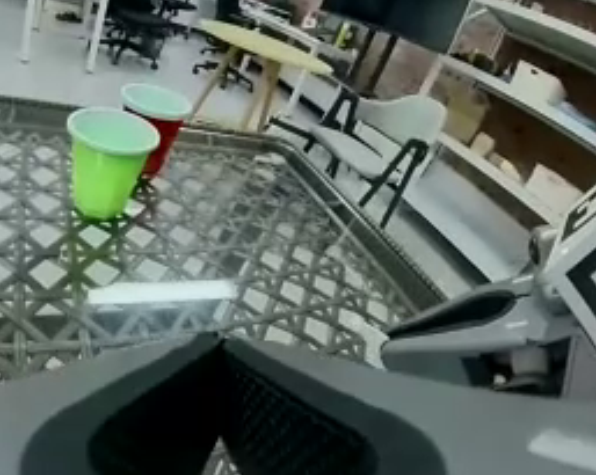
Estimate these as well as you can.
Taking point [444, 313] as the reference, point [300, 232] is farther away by 163 mm.
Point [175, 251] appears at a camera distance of 301 mm.
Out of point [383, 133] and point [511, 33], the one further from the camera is point [511, 33].
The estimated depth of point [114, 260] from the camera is 258 mm.
